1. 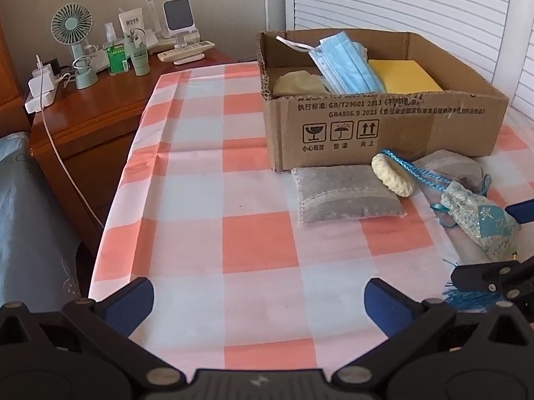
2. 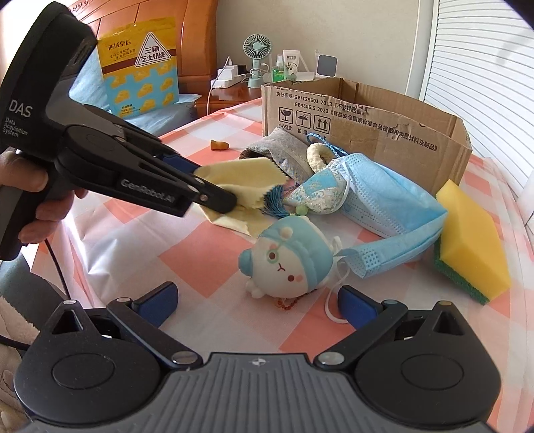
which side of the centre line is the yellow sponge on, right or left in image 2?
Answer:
Right.
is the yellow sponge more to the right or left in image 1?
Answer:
Right.
